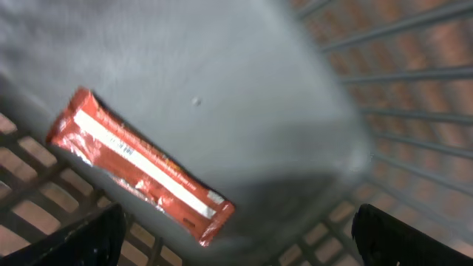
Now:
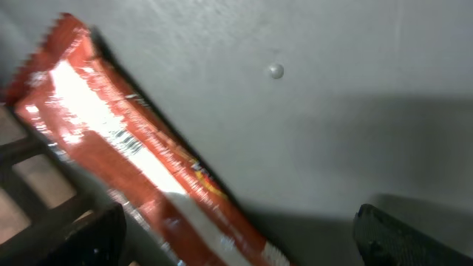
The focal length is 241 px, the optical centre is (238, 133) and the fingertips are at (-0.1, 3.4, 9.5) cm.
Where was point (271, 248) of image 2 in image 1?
[212, 193]
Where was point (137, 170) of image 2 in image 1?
[132, 164]
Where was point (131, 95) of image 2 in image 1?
[123, 124]
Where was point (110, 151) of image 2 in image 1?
[116, 156]
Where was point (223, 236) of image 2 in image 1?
[186, 190]
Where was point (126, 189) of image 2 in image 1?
[127, 176]
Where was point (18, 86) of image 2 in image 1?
[54, 130]
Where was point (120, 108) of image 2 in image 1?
[119, 132]
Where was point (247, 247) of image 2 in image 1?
[199, 193]
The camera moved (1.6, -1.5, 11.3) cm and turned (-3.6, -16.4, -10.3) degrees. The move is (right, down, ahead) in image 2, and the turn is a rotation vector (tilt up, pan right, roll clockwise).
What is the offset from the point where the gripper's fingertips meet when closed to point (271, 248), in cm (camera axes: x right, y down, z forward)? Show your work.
Match in image 1: (212, 193)
Lens distortion: small
Corrected for the turn = (212, 193) rotated by (3.6, 16.4, 10.3) degrees = (272, 178)
Shift in y = 178 − 248 = -70 px
Pixels from centre = 178 − 133 = 45 px
Depth = (focal length × move down − pixels from centre × move ahead) ÷ shift = (241 × (-1.5) − 45 × 11.3) ÷ (-70) = (-361.5 − 508.5) ÷ (-70) = -870 ÷ (-70) = 12.4 cm
Right of the camera = (x − centre x) × depth ÷ focal length = (271 − 238) × 12.4 ÷ 241 = 1.7 cm
Down from the camera = (y − centre y) × depth ÷ focal length = (248 − 133) × 12.4 ÷ 241 = 5.9 cm
Offset = (right, down, depth) − fingertips = (1.7, 5.9, 12.4) − (-0.1, 3.4, 9.5) = (1.8, 2.5, 2.9) cm
If I closed now, would that point be between the fingertips? no
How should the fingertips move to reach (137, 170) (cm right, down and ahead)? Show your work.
Match in image 1: (132, 164)
Lens distortion: small
Corrected for the turn = (132, 164) rotated by (3.6, 16.4, 10.3) degrees = (205, 135)
Shift in x = 205 − 137 = 68 px
Pixels from centre = 205 − 238 = -33 px
Depth = (focal length × move right − pixels from centre × move ahead) ÷ shift = (241 × 1.6 − (-33) × 11.3) ÷ 68 = (385.6 − (-372.9)) ÷ 68 = 758.5 ÷ 68 = 11.2 cm
Right of the camera = (x − centre x) × depth ÷ focal length = (137 − 238) × 11.2 ÷ 241 = -4.7 cm
Down from the camera = (y − centre y) × depth ÷ focal length = (170 − 133) × 11.2 ÷ 241 = 1.7 cm
Offset = (right, down, depth) − fingertips = (-4.7, 1.7, 11.2) − (-0.1, 3.4, 9.5) = (-4.6, -1.7, 1.7) cm
If I closed now, would that point be between the fingertips? no
